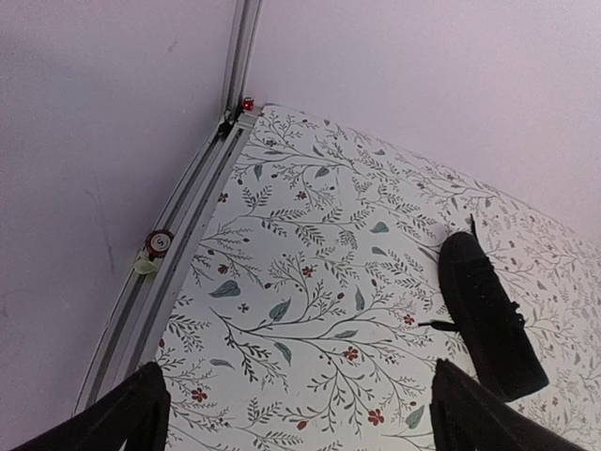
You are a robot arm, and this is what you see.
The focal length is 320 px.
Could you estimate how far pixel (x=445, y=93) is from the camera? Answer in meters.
0.472 m
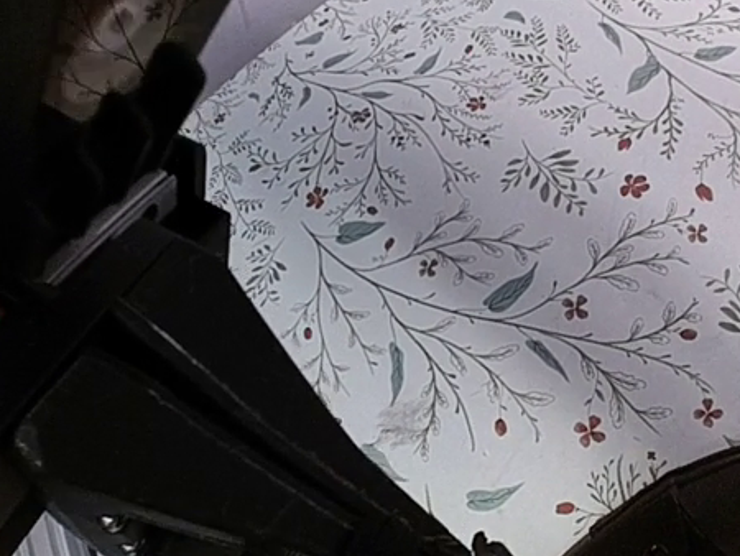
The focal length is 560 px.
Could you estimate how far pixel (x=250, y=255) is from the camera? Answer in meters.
0.382 m
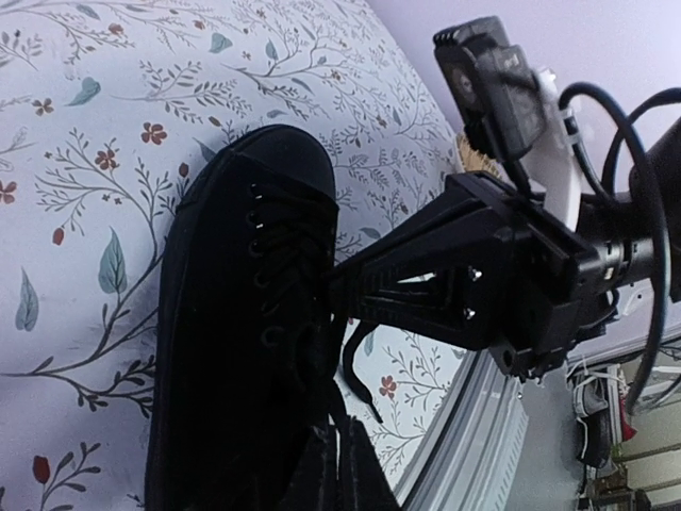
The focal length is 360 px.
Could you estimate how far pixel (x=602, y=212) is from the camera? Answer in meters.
0.151 m
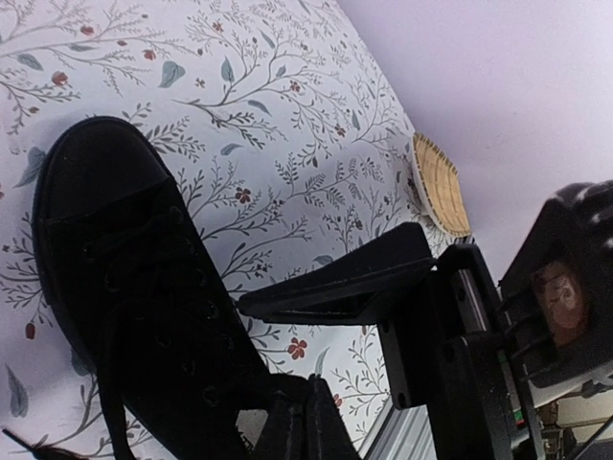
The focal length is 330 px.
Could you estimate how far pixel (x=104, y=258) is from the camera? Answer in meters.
0.124 m
